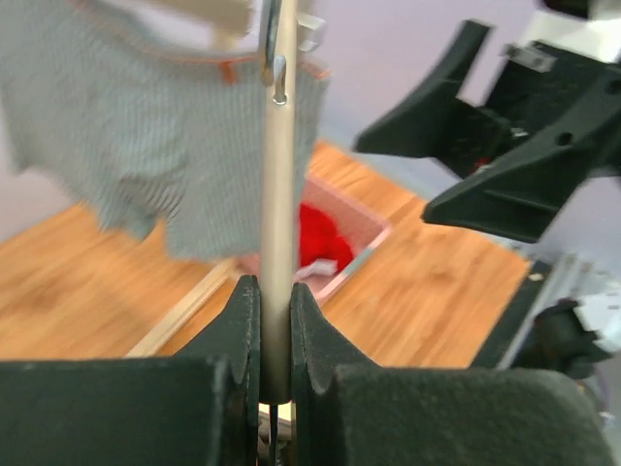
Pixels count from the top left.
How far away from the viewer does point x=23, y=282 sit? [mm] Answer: 627 mm.
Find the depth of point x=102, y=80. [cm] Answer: Approximately 34.5 cm.
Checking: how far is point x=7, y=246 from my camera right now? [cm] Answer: The camera is 66.7 cm from point x=7, y=246.
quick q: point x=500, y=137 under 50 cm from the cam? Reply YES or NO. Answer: YES
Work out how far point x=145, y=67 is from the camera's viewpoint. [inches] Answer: 12.9 in.
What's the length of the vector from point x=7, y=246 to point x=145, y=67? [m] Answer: Just about 0.531 m.
